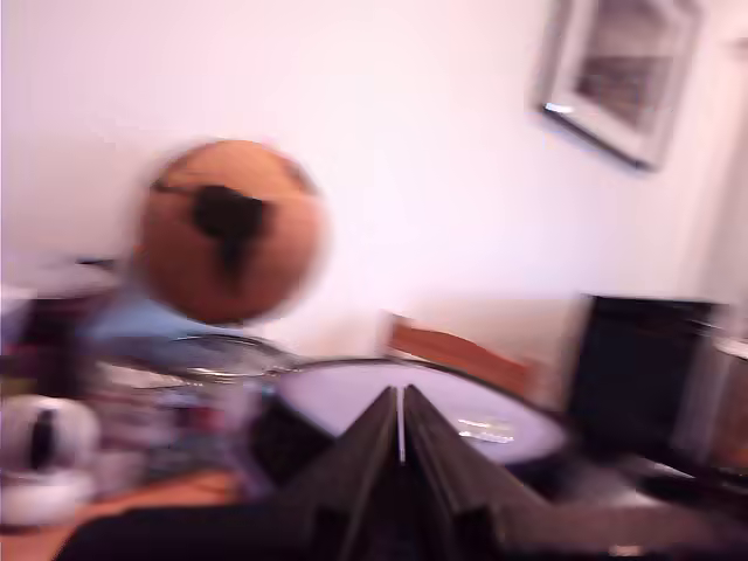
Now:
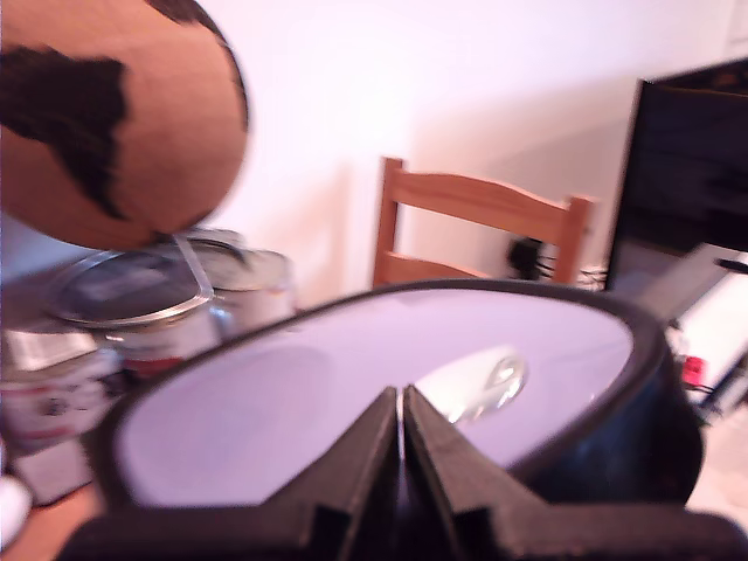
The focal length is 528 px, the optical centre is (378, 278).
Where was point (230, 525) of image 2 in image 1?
on the gripper
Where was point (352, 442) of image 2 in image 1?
on the gripper
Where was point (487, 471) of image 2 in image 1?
on the gripper
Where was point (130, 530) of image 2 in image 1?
on the gripper
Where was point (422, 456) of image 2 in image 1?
on the gripper
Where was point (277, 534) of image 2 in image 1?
on the gripper
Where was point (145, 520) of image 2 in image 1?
on the gripper
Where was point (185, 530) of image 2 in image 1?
on the gripper
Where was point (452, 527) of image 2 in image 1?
on the gripper
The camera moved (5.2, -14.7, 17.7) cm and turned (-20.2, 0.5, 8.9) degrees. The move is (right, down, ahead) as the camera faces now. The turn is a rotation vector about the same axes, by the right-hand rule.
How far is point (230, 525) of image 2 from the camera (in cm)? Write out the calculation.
Match in image 1: it moves with the camera, so can't triangulate
Depth by eye ≈ 5.6 cm
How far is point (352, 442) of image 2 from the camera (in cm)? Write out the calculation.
Match in image 1: it moves with the camera, so can't triangulate
Depth by eye ≈ 10.0 cm
